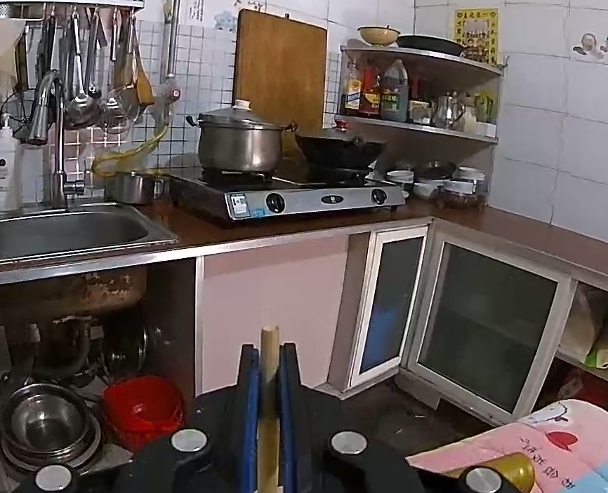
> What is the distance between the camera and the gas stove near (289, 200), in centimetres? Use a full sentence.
The gas stove near (289, 200) is at a depth of 116.0 cm.
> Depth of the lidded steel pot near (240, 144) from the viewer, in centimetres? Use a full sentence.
The depth of the lidded steel pot near (240, 144) is 114.7 cm.
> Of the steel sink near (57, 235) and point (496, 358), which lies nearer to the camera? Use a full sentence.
In the depth comparison of the steel sink near (57, 235) and point (496, 358), the closer one is the steel sink near (57, 235).
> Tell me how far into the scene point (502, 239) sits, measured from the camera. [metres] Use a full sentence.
From where the picture was taken, point (502, 239) is about 1.312 m away.
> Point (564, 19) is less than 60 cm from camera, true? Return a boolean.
false
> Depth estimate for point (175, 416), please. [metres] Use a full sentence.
The range from the camera to point (175, 416) is 1.088 m.
